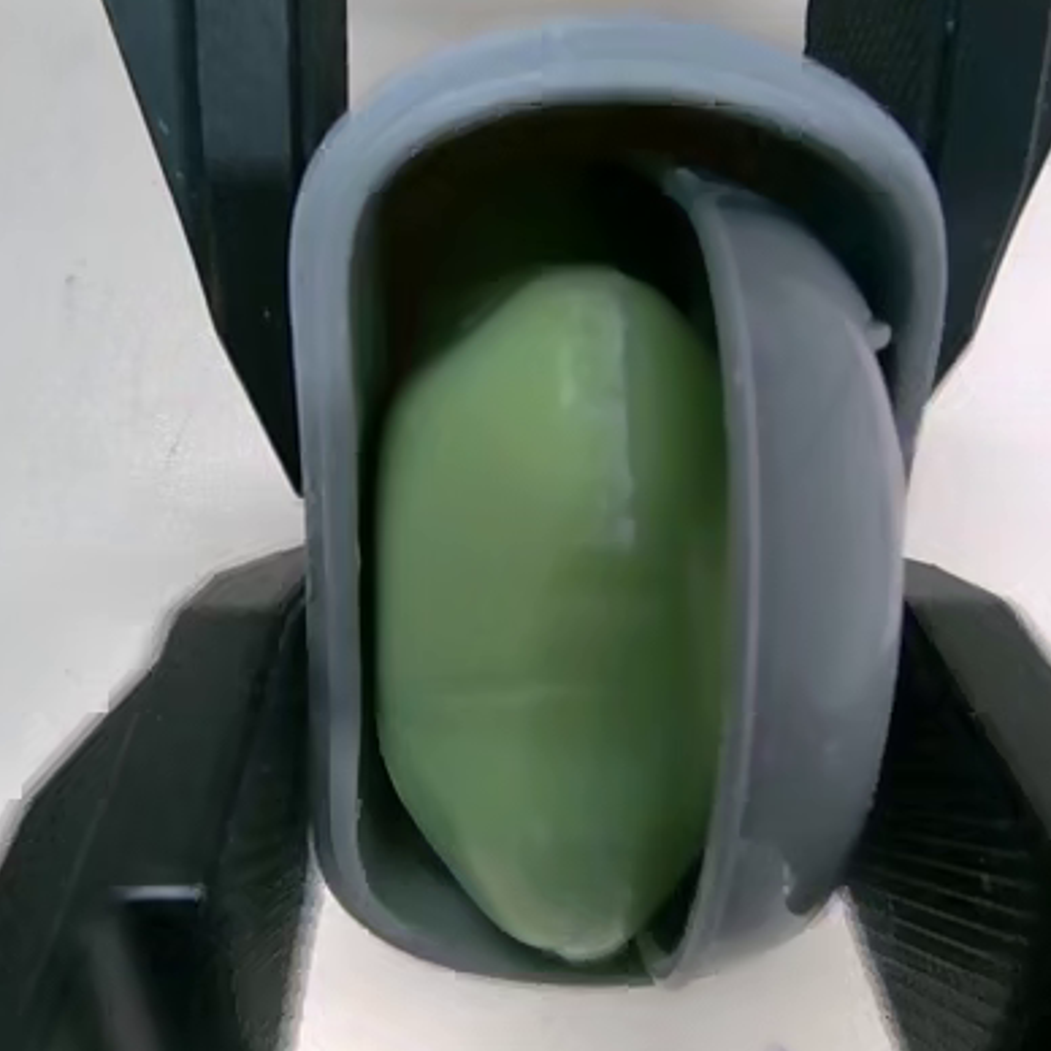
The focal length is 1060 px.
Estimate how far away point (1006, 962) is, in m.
0.061
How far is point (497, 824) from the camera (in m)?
0.065
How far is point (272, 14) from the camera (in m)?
0.066
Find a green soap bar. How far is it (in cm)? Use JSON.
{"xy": [553, 453], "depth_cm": 5.9}
